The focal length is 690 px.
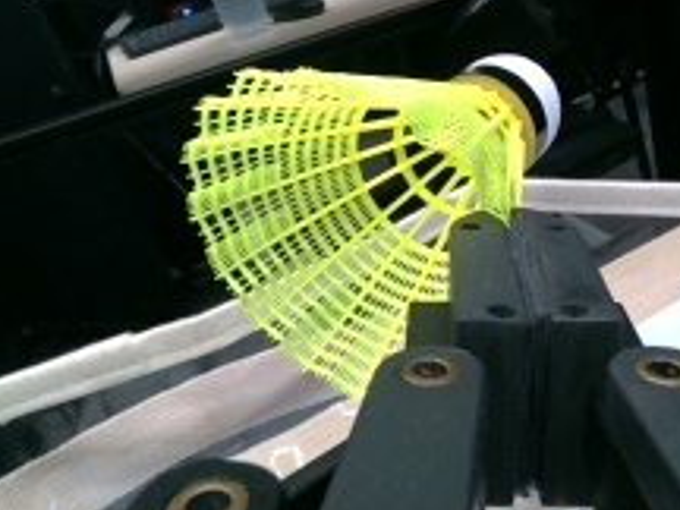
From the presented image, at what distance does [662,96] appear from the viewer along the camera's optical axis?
51.60 inches

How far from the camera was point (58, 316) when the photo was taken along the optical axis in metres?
1.877

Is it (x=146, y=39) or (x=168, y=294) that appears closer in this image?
(x=146, y=39)

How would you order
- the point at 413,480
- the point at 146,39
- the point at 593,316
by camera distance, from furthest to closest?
the point at 146,39 > the point at 593,316 > the point at 413,480

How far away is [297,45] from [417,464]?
1.038 metres

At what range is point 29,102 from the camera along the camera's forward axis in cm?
152.1

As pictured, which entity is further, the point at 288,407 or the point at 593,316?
the point at 288,407

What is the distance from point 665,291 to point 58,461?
410 millimetres

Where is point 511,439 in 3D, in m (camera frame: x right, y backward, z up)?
(0.022, -0.083, -0.023)

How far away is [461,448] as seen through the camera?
6.2 centimetres

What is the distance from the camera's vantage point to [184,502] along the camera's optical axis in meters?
0.063

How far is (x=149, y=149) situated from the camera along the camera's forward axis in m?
1.805

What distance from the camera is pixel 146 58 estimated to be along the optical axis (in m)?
1.332

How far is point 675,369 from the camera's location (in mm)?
71

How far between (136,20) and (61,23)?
0.144 m

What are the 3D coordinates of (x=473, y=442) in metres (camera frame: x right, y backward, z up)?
(0.013, -0.063, -0.018)

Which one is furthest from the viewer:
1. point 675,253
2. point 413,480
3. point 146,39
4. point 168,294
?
point 168,294

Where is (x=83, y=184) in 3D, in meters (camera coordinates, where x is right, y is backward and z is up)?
(-0.567, -1.675, 0.159)

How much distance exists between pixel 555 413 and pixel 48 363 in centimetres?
15.2

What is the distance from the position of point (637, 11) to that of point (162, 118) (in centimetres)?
84.7

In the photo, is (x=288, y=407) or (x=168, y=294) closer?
(x=288, y=407)

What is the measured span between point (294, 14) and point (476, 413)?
1273 millimetres

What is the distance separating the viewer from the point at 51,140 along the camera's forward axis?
98.2cm
